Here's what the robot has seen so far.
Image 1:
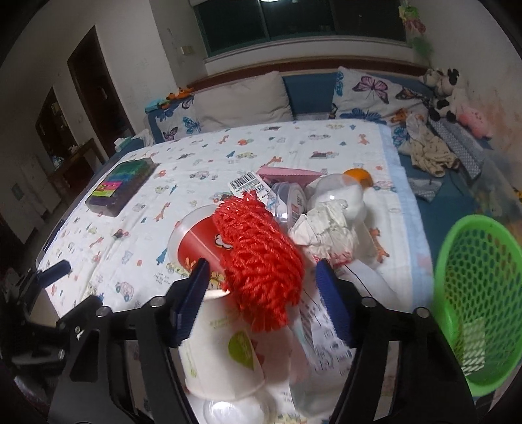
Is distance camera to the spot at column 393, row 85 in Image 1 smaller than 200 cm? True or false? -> true
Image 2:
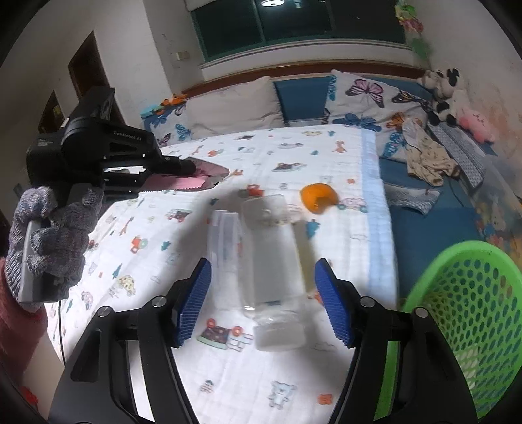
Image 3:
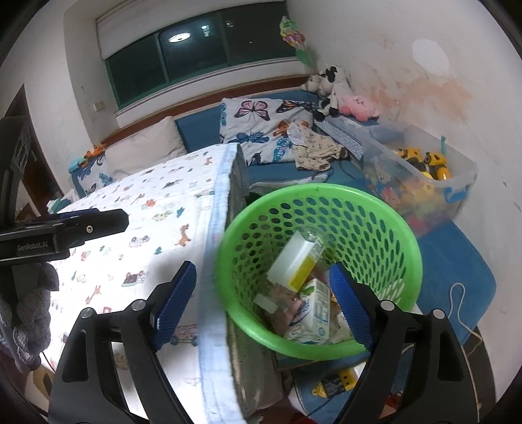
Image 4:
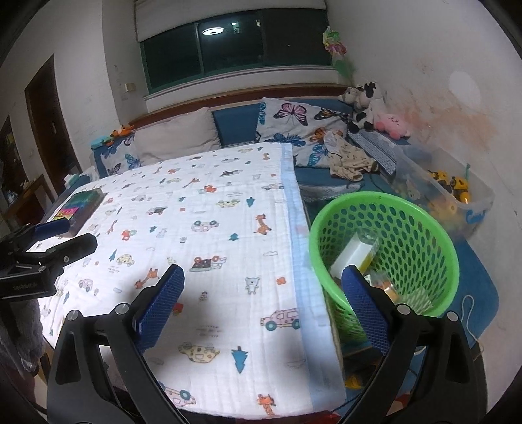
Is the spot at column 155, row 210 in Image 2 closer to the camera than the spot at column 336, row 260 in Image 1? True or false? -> false
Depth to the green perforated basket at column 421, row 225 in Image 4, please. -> ~30.3 cm
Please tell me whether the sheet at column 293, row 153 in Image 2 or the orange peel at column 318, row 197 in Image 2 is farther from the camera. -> the sheet
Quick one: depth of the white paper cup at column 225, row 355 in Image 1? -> ~11.1 cm
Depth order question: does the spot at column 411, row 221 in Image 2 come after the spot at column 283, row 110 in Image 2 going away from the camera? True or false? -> false
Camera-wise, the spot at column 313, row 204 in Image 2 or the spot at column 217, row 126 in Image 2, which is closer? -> the spot at column 313, row 204 in Image 2
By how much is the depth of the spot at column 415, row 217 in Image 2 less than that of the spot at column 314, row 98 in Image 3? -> 66.4 cm
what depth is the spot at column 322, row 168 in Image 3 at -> ~93.5 cm
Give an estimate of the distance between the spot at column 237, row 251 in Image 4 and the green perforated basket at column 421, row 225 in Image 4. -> ~35.2 cm
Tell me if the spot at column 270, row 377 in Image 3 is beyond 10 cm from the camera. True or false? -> true
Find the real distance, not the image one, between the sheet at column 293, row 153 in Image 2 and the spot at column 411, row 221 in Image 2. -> ~47.7 cm
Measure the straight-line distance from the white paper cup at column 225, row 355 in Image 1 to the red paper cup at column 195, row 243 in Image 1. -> ~10.8 cm
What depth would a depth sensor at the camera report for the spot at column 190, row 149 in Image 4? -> ~120.4 cm
